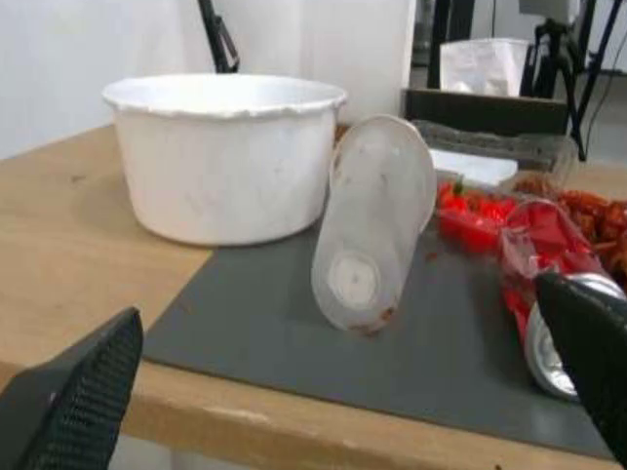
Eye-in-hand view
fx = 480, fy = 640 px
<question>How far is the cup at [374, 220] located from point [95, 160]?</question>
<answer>approx. 44.9 centimetres</answer>
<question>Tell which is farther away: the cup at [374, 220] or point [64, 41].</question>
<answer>point [64, 41]</answer>
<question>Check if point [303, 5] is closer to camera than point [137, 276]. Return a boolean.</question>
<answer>false</answer>
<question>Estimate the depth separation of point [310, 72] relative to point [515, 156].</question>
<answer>approx. 26.1 centimetres</answer>
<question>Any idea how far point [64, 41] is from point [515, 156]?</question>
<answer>approx. 81.7 centimetres</answer>
